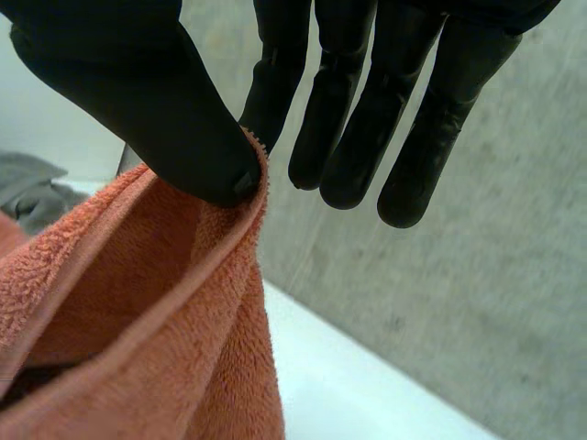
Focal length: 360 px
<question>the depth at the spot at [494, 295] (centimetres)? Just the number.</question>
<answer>56.6</answer>
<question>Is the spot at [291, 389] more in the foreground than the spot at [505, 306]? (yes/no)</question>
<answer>Yes</answer>
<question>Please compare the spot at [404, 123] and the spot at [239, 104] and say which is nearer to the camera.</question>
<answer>spot at [404, 123]</answer>
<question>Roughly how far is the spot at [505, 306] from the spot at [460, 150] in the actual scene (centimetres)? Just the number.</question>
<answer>25.5</answer>
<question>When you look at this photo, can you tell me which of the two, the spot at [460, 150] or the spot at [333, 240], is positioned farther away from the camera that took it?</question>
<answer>spot at [333, 240]</answer>
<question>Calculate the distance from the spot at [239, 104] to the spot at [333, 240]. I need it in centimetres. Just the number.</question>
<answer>35.9</answer>
